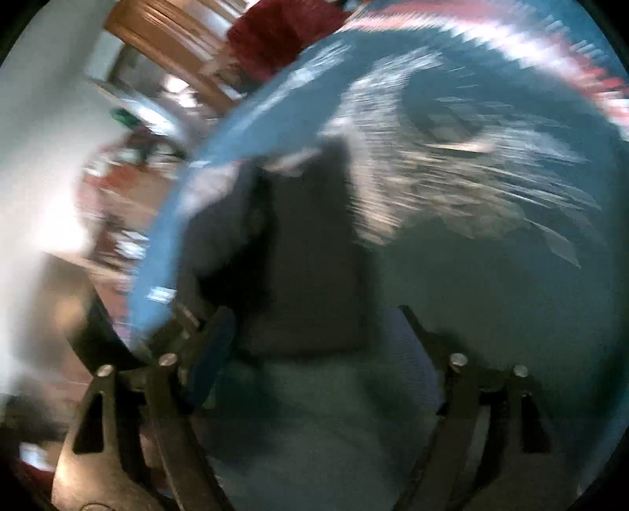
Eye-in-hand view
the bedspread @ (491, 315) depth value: 4.0 inches
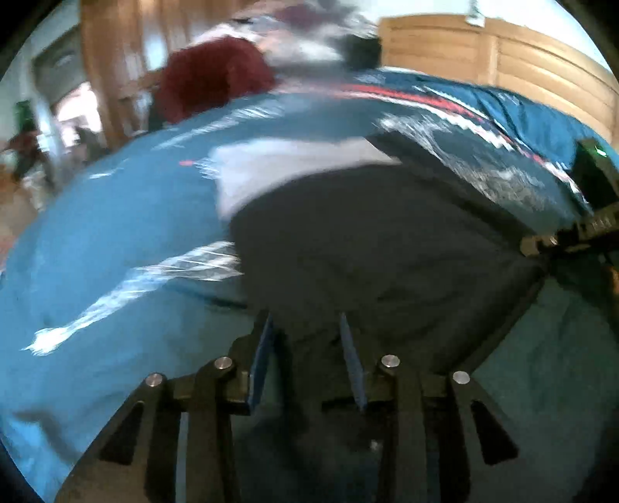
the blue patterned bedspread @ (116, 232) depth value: 10.1 inches
